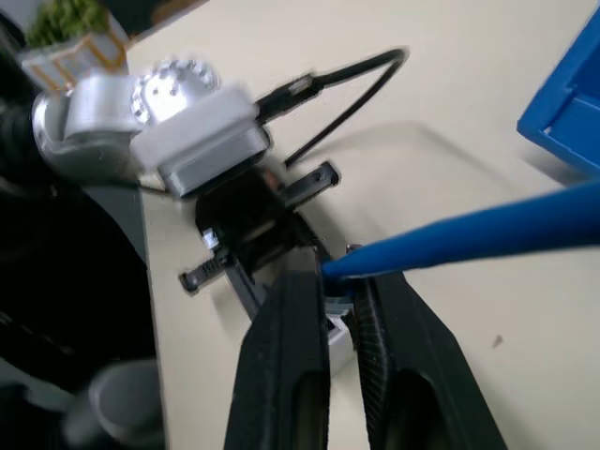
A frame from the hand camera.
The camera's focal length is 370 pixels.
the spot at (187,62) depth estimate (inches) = 8.7
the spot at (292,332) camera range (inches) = 2.5
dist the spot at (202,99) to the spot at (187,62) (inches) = 4.1
